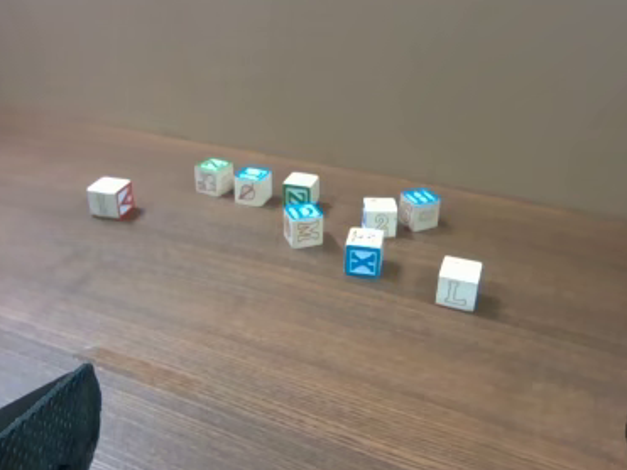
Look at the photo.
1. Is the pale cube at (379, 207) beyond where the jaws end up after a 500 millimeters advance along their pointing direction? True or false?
False
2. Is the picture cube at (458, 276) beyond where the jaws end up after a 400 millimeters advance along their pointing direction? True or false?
False
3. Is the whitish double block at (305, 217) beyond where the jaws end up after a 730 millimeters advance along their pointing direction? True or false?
False
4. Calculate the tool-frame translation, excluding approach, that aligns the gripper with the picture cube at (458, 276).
70 millimeters to the right / 158 millimeters down
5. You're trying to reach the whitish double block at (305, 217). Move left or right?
Left
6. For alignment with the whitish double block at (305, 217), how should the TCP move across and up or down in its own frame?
56 millimeters to the left / 147 millimeters down
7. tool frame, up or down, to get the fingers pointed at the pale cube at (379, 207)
Down
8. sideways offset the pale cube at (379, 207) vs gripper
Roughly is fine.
11 millimeters to the right
